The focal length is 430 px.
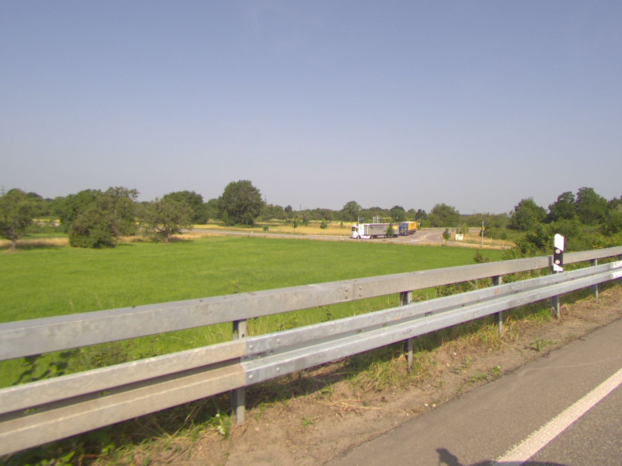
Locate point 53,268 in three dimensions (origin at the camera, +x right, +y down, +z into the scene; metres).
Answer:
(-28.08, 3.67, 48.06)

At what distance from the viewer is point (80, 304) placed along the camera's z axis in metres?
30.1

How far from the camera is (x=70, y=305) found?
97.8 ft

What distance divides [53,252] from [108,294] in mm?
37313

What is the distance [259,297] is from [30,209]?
164 ft

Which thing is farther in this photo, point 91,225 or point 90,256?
point 91,225

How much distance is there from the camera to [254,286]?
40.0 metres

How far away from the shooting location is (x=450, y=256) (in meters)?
75.6

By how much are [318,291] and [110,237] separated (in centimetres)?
5425

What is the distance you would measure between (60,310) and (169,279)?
14653mm

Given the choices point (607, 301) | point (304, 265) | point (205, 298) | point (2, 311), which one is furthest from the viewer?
point (304, 265)

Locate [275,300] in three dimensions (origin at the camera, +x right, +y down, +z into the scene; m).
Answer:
(-2.72, 5.00, 33.72)

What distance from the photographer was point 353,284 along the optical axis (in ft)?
138

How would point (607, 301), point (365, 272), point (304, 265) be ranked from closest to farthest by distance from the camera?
point (607, 301), point (365, 272), point (304, 265)

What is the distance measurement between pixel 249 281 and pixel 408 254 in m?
41.8

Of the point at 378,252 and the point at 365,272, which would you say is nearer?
the point at 365,272

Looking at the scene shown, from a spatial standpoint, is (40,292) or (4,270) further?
(4,270)

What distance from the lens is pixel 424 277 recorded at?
1915 inches

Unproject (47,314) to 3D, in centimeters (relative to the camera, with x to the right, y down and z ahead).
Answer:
(-1618, 482, 2711)

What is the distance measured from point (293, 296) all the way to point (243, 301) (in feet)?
13.4

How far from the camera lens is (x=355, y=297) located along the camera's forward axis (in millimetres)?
36769

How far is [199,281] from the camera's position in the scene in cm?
4250

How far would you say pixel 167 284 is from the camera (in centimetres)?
4004
